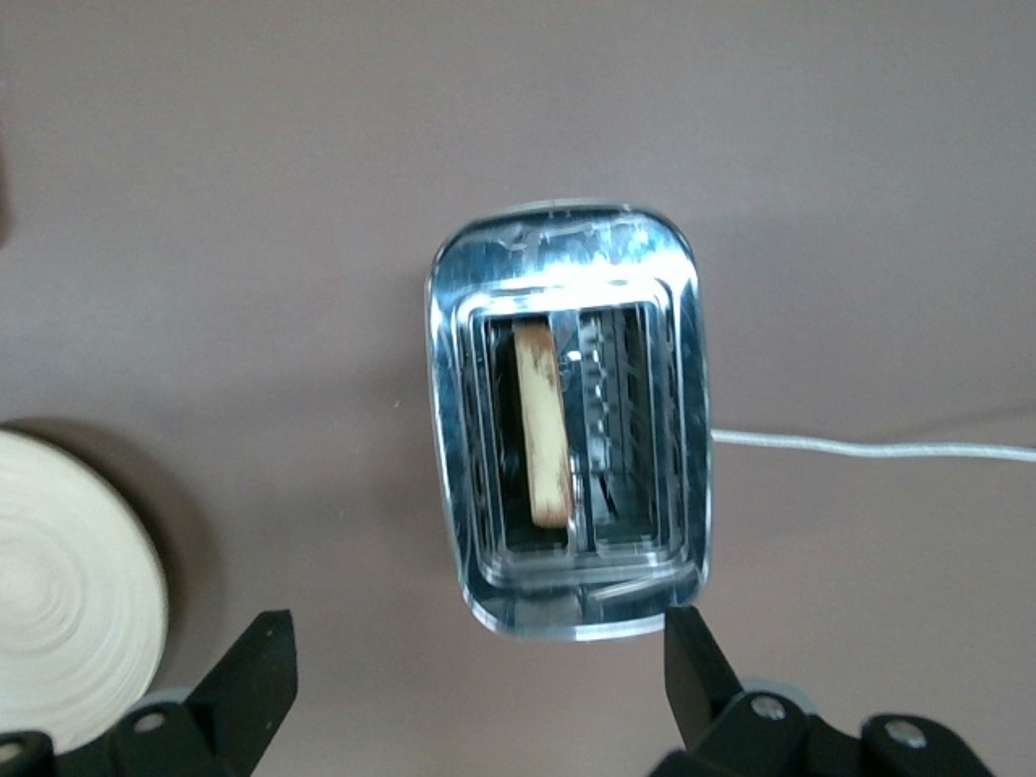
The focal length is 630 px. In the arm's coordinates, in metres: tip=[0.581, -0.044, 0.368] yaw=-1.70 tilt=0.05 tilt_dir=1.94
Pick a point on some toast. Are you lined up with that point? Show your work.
Toast: at (546, 424)
Spot straight below the gripper: (514, 445)
Gap right in the picture ≈ 0.018 m
Gap up in the picture ≈ 0.022 m
Picture right, in the arm's axes = (cos(yaw), sin(yaw)) = (cos(-1.70), sin(-1.70)) = (-0.129, -0.992)
Picture up, in the arm's axes = (-sin(yaw), cos(yaw)) = (0.992, -0.129)
Move = gap right × picture right + gap up × picture up = 0.018 × (-0.129, -0.992) + 0.022 × (0.992, -0.129) = (0.020, -0.021) m
Goal = tip + move = (0.581, -0.044) + (0.020, -0.021) = (0.601, -0.065) m
Distance to move = √(0.020² + (-0.021)²) = 0.029 m
Lined up (within 0.02 m)? 0.029 ≥ 0.02, so no
